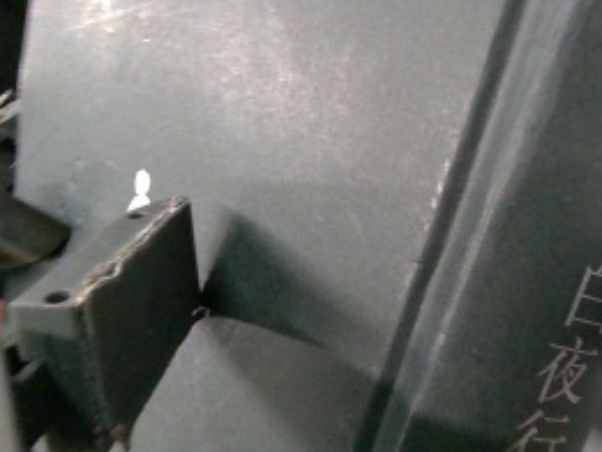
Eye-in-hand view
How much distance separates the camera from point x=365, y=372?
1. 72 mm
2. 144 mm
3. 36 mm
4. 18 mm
1
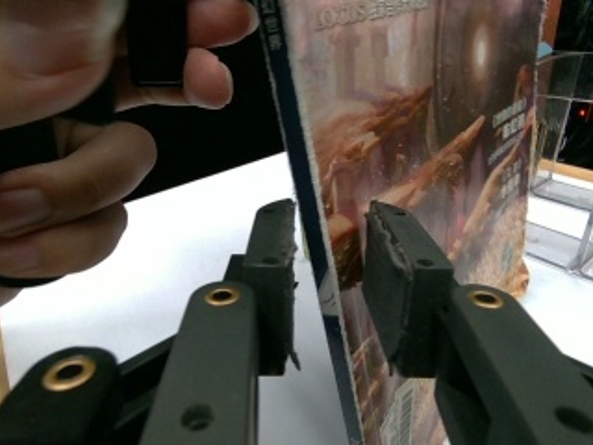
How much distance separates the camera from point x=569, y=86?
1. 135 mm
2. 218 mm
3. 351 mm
3
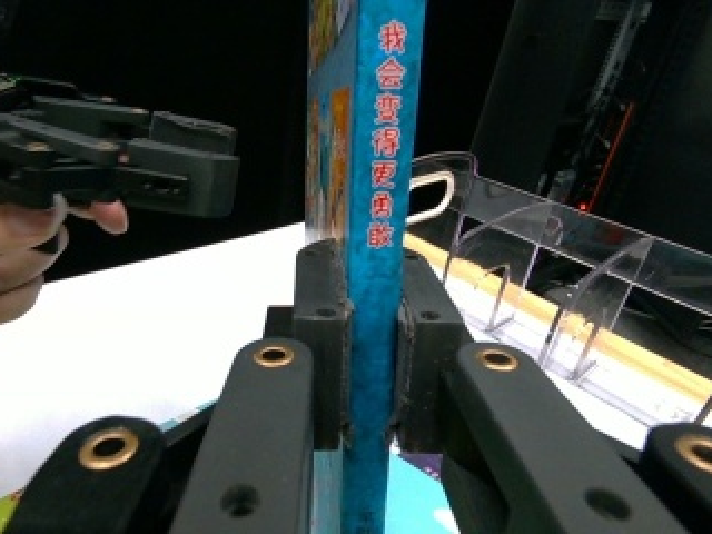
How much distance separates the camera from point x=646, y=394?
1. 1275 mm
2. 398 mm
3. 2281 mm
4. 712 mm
2
